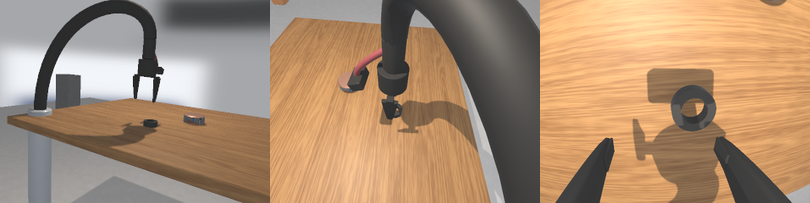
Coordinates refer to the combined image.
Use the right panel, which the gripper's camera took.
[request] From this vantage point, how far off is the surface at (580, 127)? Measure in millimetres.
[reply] 205 millimetres.
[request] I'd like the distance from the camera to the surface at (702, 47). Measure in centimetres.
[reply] 18.5 centimetres.
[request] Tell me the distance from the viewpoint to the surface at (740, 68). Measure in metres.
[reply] 0.198 metres.
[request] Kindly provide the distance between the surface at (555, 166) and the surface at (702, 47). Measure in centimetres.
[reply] 30.6 centimetres.
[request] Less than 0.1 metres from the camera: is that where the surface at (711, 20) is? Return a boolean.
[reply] False
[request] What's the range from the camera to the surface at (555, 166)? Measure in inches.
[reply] 8.9 inches.
